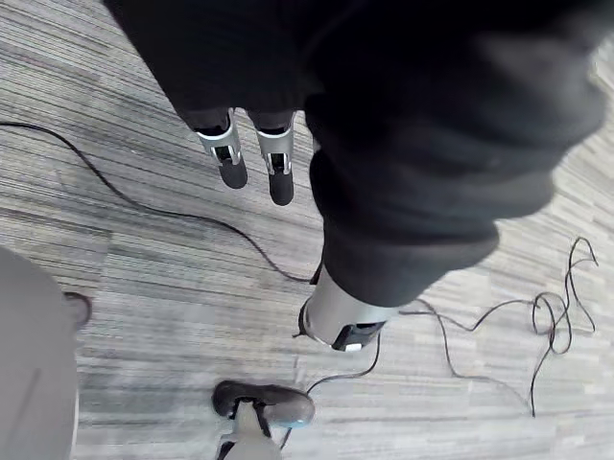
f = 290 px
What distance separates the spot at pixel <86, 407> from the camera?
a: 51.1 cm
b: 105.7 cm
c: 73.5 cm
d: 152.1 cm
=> a
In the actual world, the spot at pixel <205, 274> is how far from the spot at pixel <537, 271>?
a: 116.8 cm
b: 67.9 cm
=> a
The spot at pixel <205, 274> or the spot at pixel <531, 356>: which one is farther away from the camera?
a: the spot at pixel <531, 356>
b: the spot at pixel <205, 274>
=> a
